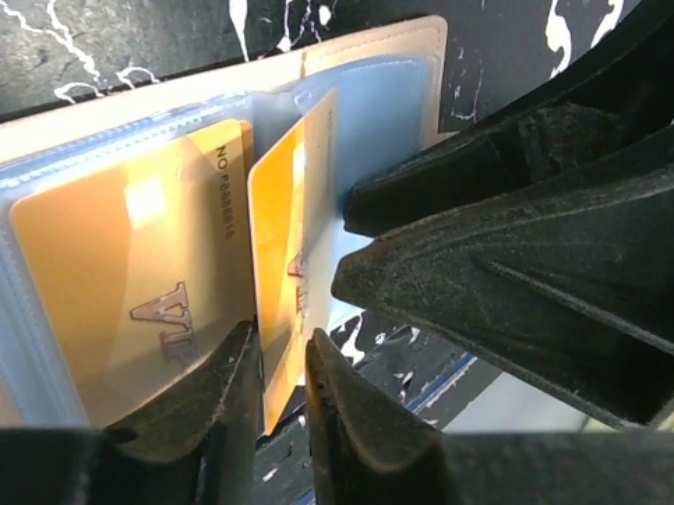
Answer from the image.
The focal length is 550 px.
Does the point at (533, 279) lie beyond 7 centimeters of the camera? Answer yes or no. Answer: yes
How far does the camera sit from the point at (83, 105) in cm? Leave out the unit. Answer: 10.5
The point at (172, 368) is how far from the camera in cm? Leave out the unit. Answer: 14.1
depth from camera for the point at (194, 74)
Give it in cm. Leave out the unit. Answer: 12.1
